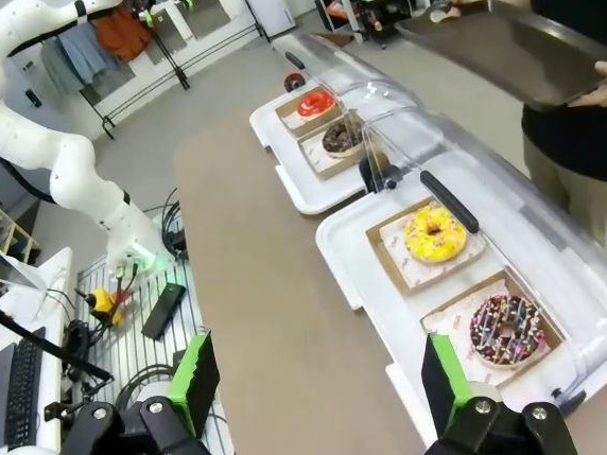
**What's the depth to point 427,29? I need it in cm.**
About 66.3 cm.

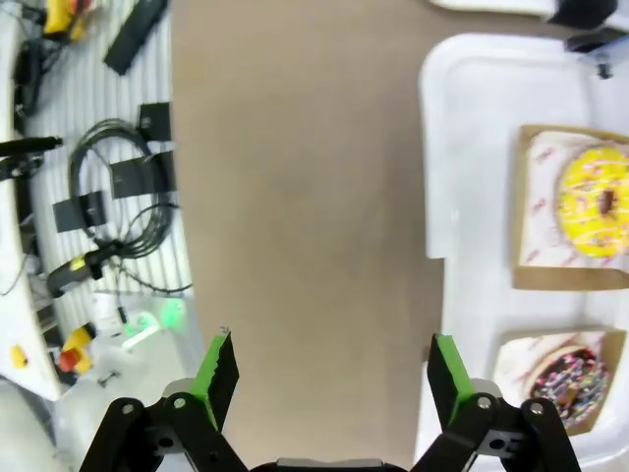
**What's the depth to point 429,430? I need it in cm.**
About 31.3 cm.

